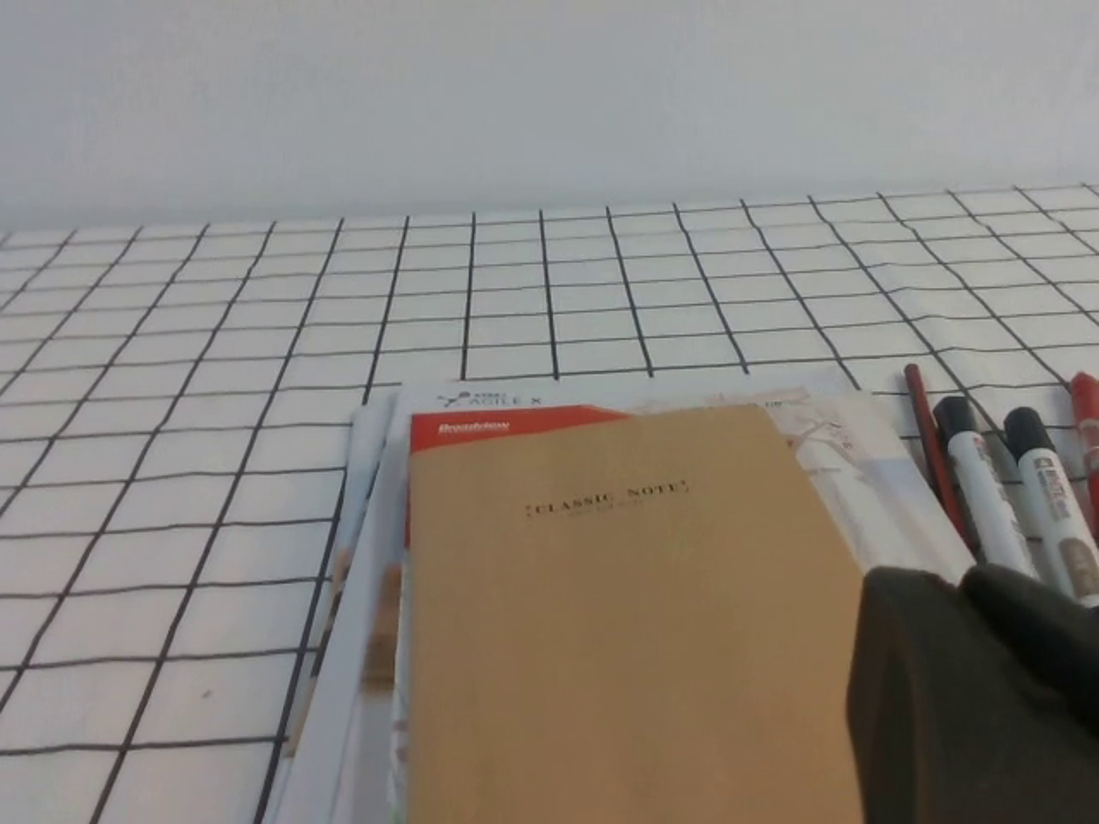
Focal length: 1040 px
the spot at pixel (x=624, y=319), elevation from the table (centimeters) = 0.0
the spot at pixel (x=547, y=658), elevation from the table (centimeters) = 3.5
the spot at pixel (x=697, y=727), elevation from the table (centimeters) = 3.5
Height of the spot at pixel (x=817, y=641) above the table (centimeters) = 3.6
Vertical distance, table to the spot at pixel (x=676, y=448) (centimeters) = 3.8
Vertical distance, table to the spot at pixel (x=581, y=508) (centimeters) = 3.6
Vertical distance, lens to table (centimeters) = 24.2
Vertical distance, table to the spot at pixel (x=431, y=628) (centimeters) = 3.3
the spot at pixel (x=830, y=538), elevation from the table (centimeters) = 3.6
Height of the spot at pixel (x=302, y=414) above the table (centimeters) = 0.0
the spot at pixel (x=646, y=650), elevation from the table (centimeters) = 3.6
